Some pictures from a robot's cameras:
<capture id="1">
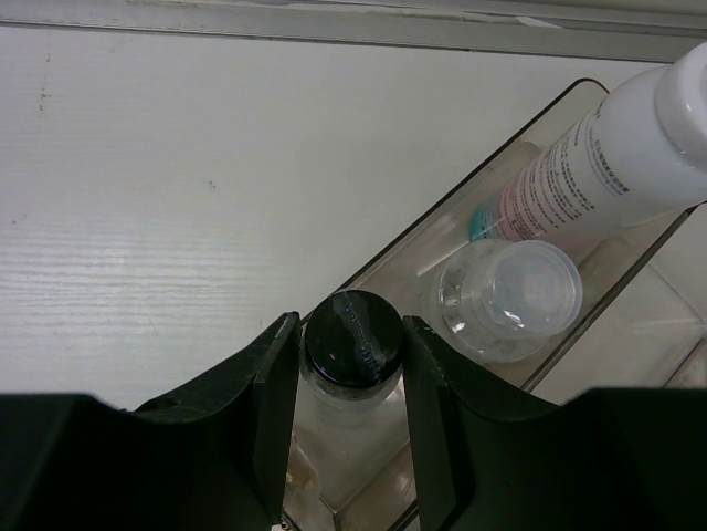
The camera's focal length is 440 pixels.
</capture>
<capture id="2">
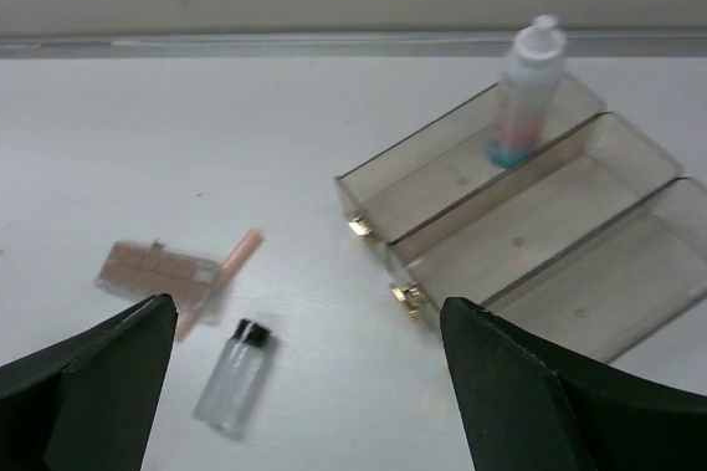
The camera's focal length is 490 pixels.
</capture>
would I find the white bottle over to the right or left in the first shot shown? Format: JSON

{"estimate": "right"}

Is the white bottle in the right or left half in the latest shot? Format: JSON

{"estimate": "right"}

